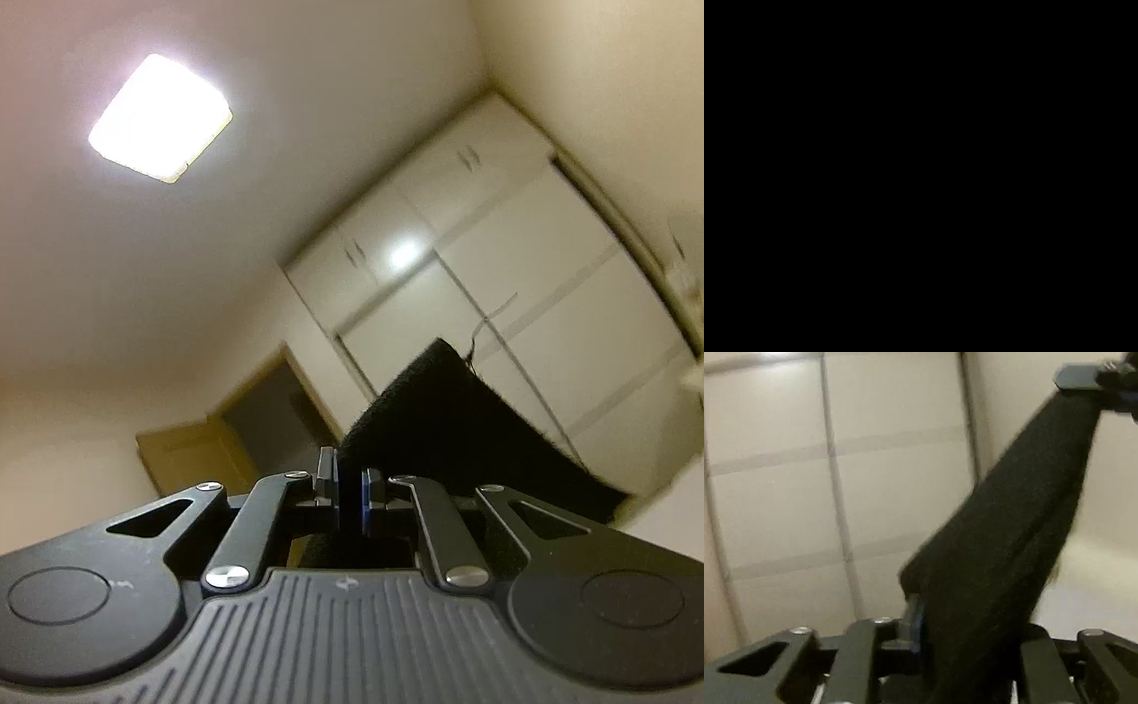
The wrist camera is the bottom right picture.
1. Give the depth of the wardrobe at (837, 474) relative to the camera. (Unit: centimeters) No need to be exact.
~193 centimeters.
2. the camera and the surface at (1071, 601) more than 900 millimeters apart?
Yes.
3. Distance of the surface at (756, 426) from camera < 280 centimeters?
Yes.
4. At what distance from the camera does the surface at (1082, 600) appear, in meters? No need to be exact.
~1.19 meters.
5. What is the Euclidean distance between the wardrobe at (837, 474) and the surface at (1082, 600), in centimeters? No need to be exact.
~135 centimeters.
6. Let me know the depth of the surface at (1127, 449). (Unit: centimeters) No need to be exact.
~130 centimeters.
